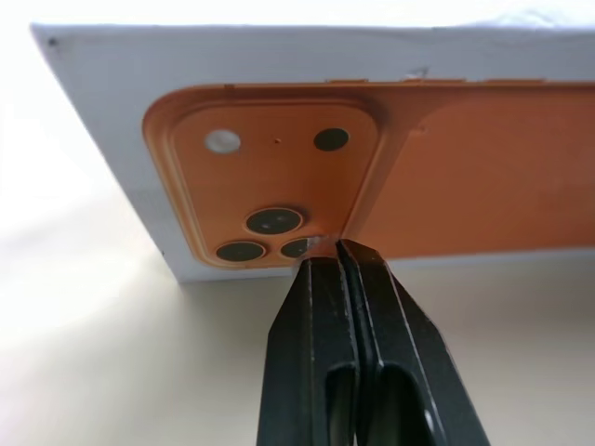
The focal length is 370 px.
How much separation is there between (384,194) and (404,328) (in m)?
0.035

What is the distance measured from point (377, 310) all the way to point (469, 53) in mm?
45

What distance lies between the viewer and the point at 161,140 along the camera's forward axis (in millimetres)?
66

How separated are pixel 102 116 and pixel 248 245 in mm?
51

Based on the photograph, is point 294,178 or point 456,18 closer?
point 456,18

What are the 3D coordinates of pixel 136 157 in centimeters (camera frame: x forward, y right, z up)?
(6.9, -3.0, 1.3)

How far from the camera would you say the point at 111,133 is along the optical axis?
2.50 inches

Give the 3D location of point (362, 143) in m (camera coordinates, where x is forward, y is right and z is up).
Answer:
(0.071, 0.013, 0.016)

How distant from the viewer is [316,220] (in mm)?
95

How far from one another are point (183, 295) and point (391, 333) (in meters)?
0.075

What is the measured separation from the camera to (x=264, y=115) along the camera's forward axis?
63mm

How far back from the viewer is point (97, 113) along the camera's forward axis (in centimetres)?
6.0

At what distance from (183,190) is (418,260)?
7.4cm

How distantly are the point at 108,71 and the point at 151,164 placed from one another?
0.020 meters

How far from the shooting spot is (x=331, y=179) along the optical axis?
0.080m

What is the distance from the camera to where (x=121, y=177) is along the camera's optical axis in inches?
2.86

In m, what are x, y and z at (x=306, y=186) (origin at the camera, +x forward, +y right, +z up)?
(0.081, 0.002, 0.008)

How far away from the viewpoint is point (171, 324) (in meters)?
0.111

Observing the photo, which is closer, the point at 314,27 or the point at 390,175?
the point at 314,27

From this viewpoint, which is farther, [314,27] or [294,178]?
[294,178]

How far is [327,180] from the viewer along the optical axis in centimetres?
8.0
